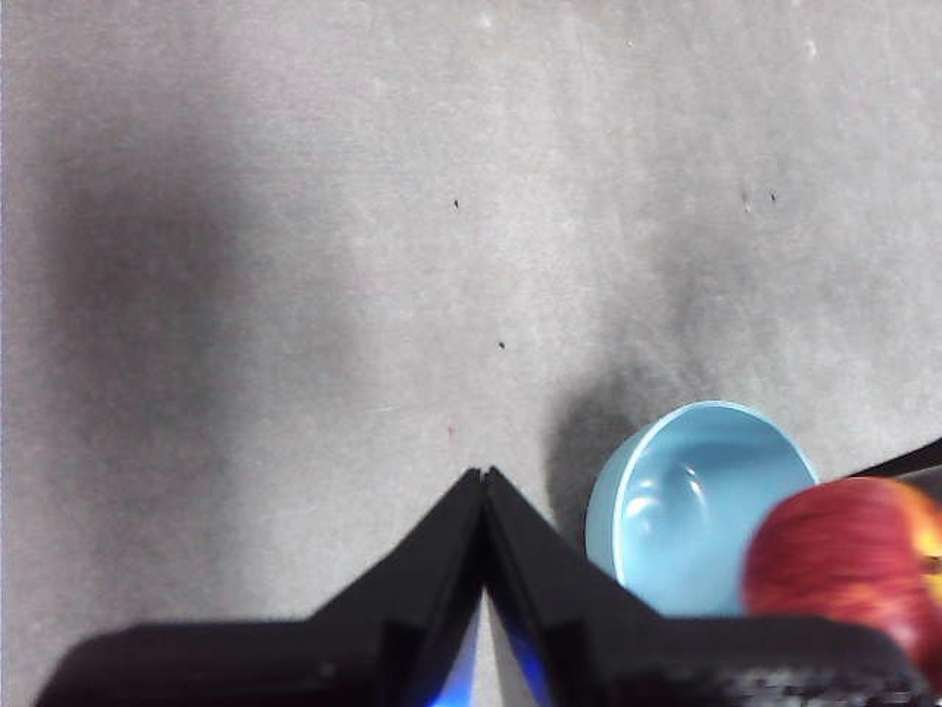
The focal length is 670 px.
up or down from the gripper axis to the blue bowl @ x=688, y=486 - Down.
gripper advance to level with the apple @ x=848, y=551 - 5 centimeters.
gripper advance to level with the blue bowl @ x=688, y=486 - 19 centimeters.
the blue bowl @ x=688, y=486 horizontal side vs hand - Right.
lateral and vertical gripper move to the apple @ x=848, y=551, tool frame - Right by 10 centimeters, down by 5 centimeters.
